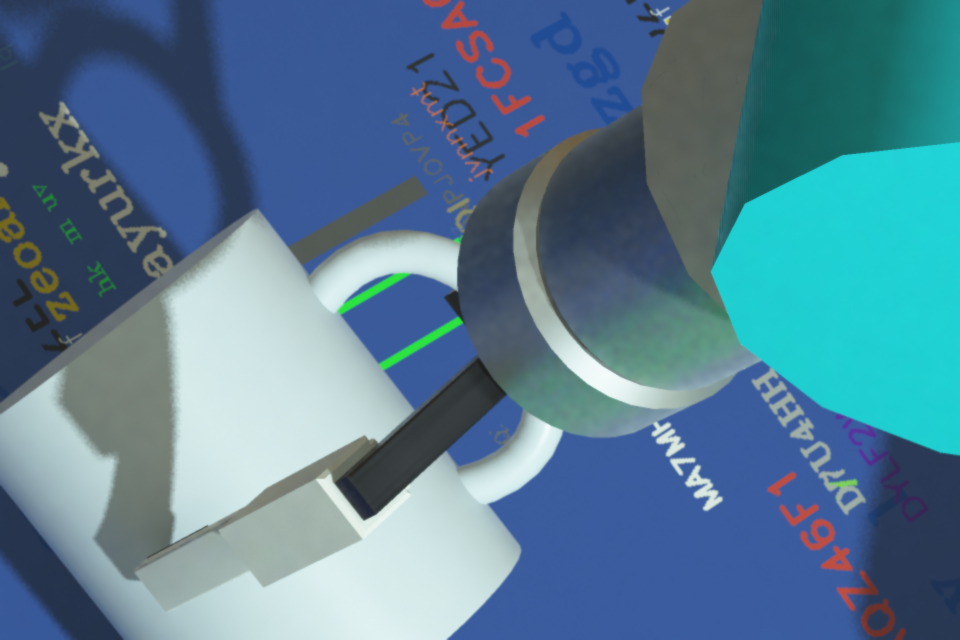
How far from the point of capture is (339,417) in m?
0.76

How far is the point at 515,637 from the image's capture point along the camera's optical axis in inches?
35.75

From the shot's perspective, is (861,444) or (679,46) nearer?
(679,46)

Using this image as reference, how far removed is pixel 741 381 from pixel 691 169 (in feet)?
1.26

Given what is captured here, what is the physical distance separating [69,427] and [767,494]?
0.27m

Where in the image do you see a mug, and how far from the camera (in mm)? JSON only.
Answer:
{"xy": [236, 423], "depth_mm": 748}

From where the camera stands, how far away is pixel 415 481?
76.6 cm

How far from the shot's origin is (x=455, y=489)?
2.548 ft

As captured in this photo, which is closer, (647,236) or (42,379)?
(647,236)

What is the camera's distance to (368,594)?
0.75 m

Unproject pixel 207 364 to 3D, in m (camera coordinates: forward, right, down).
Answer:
(0.747, -0.059, 0.010)

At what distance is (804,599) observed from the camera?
3.103ft

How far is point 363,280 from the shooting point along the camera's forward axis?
0.78 m

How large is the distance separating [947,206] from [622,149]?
12.7 cm

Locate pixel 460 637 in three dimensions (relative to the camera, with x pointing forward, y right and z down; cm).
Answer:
(90.2, -0.5, 8.3)

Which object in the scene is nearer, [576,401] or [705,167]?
[705,167]

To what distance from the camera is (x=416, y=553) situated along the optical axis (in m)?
0.76

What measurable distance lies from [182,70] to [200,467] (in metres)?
0.21
